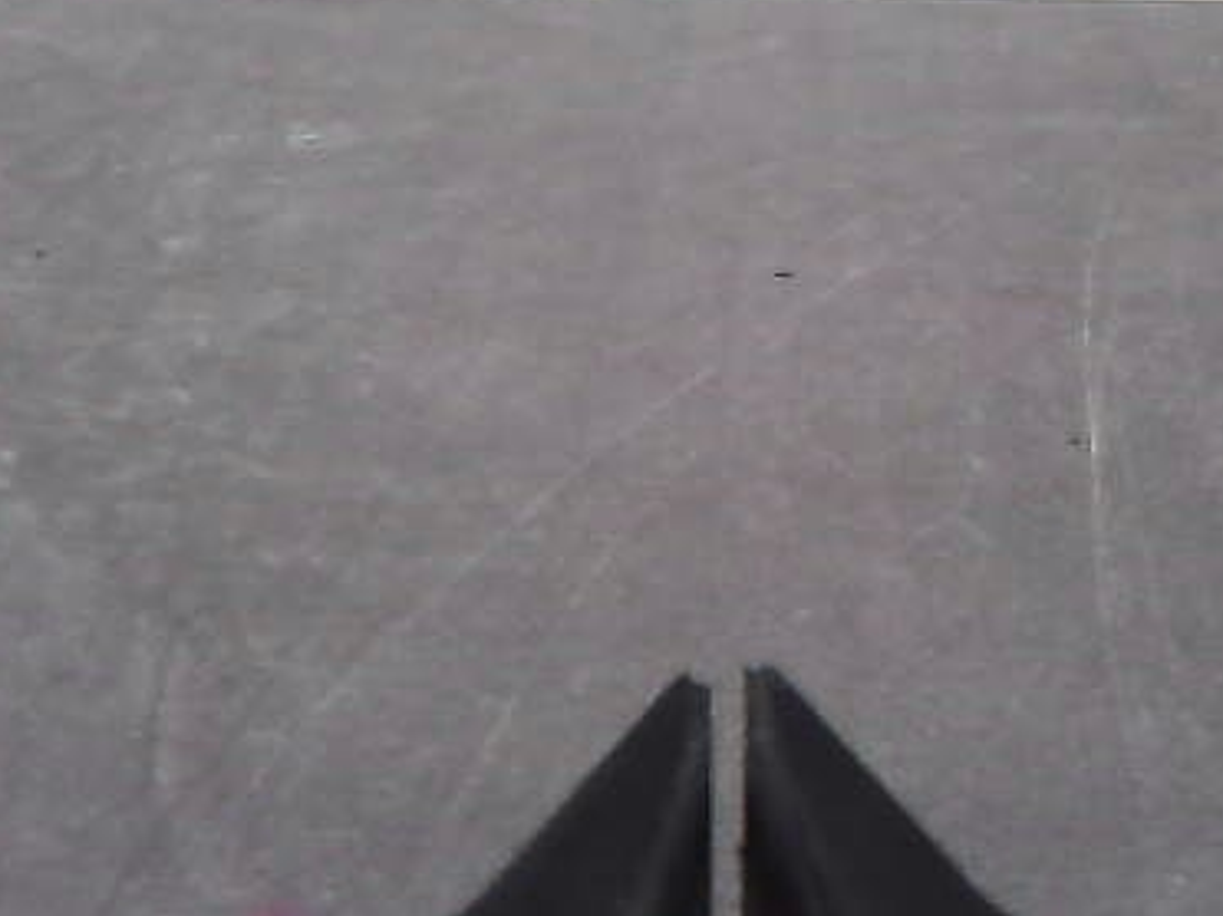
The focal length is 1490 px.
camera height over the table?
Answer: 21.3 cm.
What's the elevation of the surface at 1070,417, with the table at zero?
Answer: 0.0 cm.
